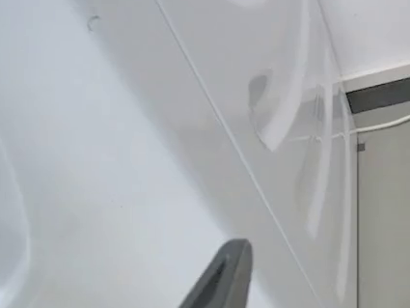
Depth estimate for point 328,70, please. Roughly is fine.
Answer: 65 cm
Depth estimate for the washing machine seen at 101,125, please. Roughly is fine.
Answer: 23 cm
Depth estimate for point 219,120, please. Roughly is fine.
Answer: 28 cm
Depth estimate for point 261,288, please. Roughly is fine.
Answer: 29 cm
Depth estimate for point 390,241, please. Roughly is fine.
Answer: 56 cm
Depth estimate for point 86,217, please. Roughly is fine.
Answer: 27 cm
